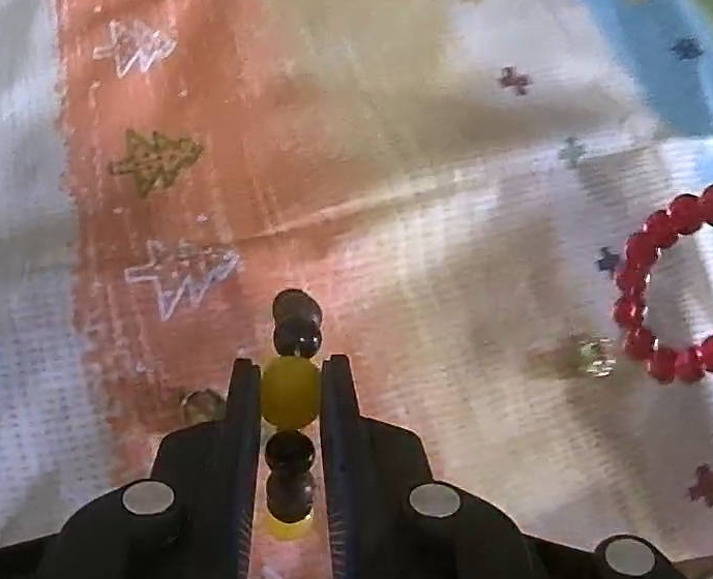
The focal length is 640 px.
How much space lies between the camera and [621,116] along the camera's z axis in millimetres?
316

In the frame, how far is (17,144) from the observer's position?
0.256 metres

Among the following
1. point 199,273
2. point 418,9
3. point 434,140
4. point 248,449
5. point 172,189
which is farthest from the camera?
point 418,9

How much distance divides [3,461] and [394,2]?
300 mm

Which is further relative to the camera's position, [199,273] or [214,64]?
[214,64]

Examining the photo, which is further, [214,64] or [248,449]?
[214,64]

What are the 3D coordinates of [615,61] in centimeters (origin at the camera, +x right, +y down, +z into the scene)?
(15.9, -13.2, 34.2)

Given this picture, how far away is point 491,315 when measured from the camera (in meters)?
0.267

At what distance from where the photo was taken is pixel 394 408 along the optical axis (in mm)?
245

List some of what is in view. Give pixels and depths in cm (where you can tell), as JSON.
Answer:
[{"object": "small ring", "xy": [597, 358]}, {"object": "striped cloth", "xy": [28, 185], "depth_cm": 25.0}]

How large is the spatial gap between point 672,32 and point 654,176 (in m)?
0.138

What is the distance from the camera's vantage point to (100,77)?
27.8cm

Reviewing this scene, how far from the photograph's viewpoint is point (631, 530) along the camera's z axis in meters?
0.238

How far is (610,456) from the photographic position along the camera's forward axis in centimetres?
25.1

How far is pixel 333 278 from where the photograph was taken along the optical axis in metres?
0.255

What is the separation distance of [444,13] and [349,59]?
0.071m

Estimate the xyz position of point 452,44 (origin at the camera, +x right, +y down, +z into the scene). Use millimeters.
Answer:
(54, -130, 322)

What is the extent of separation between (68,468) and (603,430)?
21.4cm
